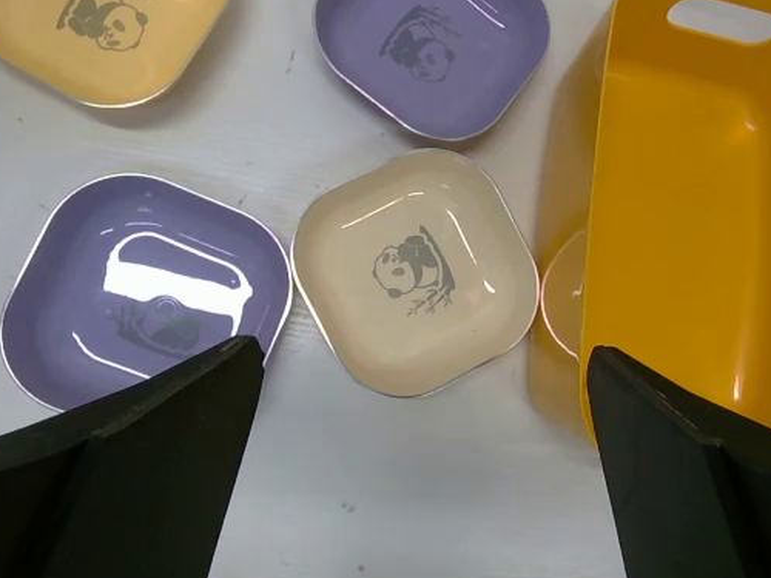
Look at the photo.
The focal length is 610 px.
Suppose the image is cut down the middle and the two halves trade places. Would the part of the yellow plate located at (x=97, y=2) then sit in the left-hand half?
no

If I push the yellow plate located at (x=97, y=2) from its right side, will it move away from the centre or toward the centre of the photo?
away from the centre

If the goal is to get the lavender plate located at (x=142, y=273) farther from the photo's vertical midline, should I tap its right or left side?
right

